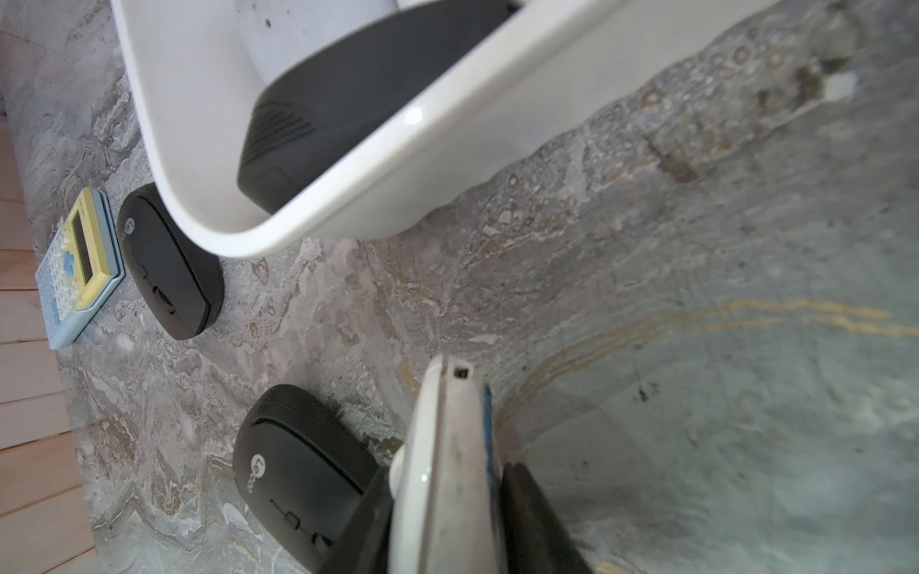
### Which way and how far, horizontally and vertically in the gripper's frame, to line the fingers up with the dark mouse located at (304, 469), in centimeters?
left 6.2 centimeters; down 3.5 centimeters

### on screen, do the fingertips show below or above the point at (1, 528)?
above

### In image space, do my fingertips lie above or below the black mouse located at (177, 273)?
below

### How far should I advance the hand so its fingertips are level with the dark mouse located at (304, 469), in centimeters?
2.8 centimeters

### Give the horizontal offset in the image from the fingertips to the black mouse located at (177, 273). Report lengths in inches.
left 6.1 inches

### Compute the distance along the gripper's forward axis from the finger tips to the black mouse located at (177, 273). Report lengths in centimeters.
10.5 centimeters

